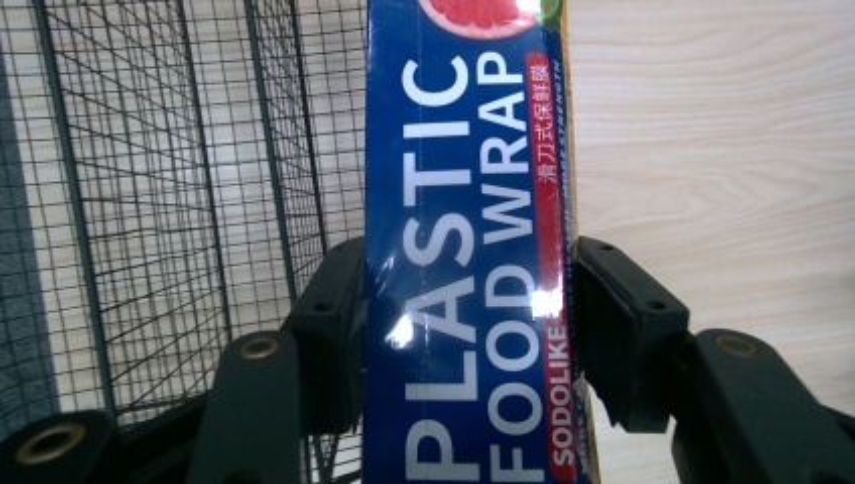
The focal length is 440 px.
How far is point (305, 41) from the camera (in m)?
0.312
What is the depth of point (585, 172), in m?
0.346
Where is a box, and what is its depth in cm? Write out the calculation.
Position in the image: (476, 410)
Opposite edges: (368, 242), (569, 242)
Size in the image = 569 − 368 = 201 px
True size ≈ 3.8 cm
Depth = focal length × true size ÷ size in the image = 440 × 3.8 ÷ 201 = 8.3 cm
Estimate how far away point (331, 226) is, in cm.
32.4
